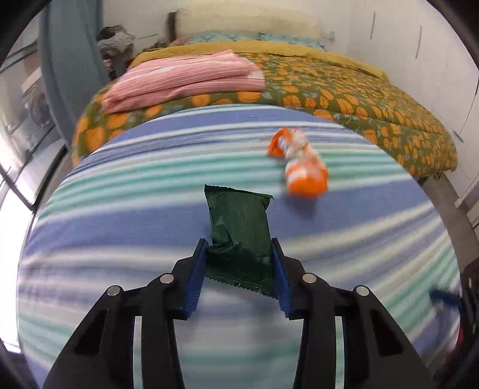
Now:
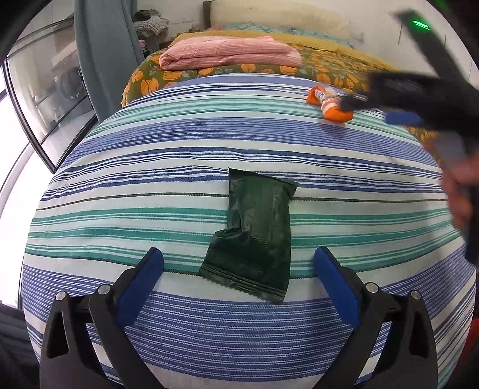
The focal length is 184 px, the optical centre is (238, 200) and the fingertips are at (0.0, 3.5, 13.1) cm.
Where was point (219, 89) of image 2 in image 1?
[160, 147]
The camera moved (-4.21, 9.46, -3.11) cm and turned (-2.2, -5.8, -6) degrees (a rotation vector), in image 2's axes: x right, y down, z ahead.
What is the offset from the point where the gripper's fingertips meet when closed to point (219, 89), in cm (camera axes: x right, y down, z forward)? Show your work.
Same point in image 1: (160, 147)
Lens distortion: too large to triangulate
Estimated depth ~ 26.9 cm
Right of the camera ~ -3.3 cm
Down from the camera ~ -18.8 cm
Offset = (right, down, depth) - fingertips = (-3.3, -18.8, 26.9) - (0.0, 3.5, 13.1) = (-3.3, -22.3, 13.8) cm
Between the fingers? no
